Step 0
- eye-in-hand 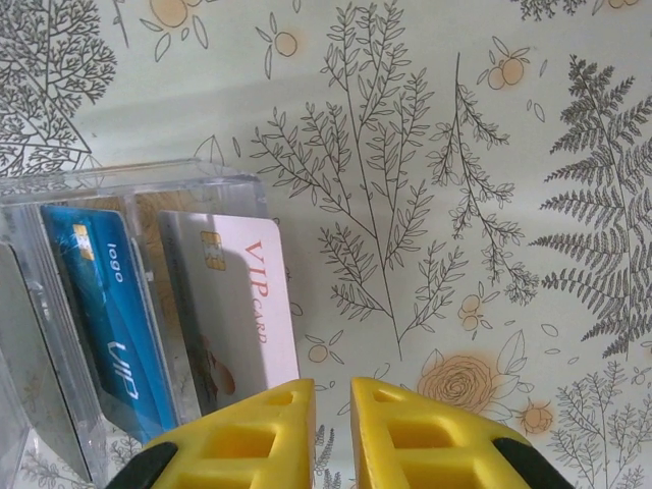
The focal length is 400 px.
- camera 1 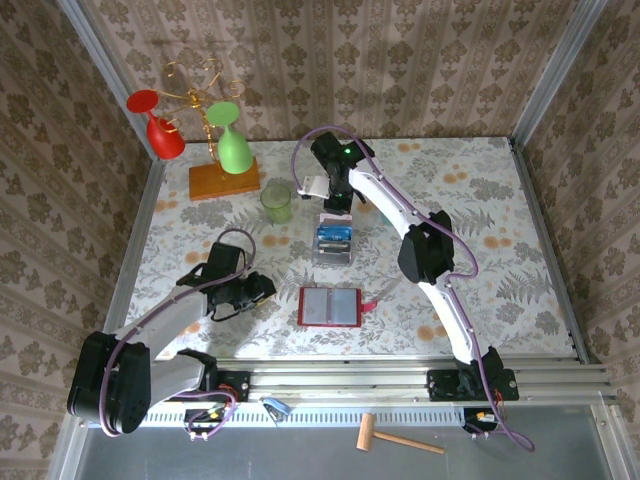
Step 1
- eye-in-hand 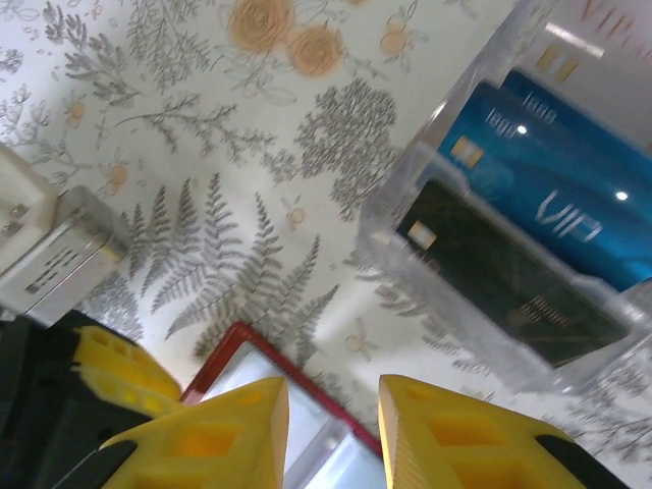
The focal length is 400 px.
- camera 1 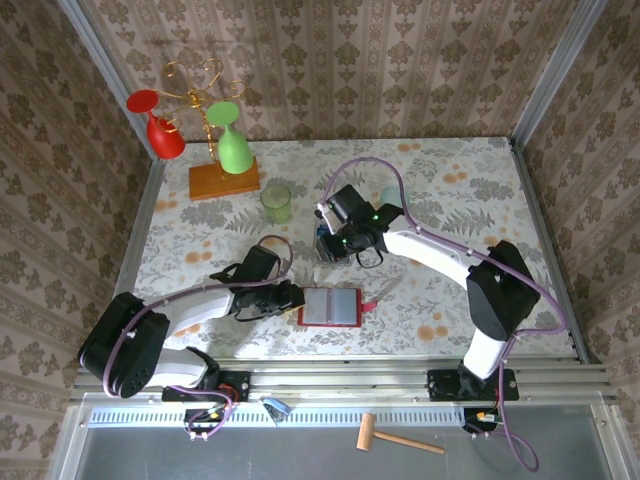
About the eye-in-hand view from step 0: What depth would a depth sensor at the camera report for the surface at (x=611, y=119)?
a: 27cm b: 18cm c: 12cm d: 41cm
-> b
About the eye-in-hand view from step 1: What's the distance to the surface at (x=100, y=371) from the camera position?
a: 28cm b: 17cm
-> b
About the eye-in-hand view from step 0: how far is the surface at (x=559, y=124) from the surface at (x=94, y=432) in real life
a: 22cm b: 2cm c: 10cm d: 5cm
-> a
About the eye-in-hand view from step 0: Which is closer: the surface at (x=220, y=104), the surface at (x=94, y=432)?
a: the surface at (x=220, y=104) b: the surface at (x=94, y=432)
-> b
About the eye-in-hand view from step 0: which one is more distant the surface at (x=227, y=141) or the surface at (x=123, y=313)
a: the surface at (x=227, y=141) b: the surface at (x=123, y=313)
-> a
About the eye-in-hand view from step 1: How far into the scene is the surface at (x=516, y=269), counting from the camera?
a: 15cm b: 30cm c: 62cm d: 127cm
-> a
